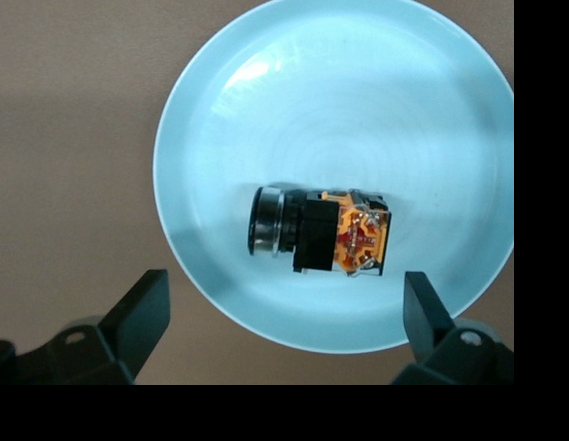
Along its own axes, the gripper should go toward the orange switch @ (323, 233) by 1.6 cm right and 1.7 cm up.
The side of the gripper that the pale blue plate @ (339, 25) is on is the right.
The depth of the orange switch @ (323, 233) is 18.9 cm.
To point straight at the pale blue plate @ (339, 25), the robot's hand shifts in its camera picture up.
